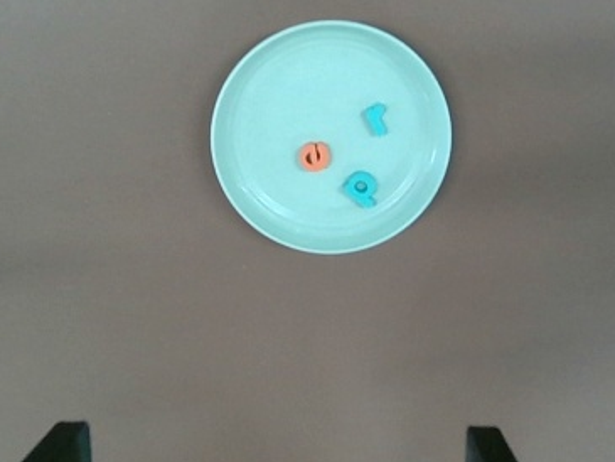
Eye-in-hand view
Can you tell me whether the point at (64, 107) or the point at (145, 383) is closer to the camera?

The point at (64, 107), by the look of it.

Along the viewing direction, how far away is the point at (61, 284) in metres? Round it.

Approximately 0.62 m.

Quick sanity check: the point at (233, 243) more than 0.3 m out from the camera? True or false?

True

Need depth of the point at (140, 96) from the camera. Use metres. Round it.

I'd say 0.55 m.

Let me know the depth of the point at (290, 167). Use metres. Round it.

0.57 m, roughly.

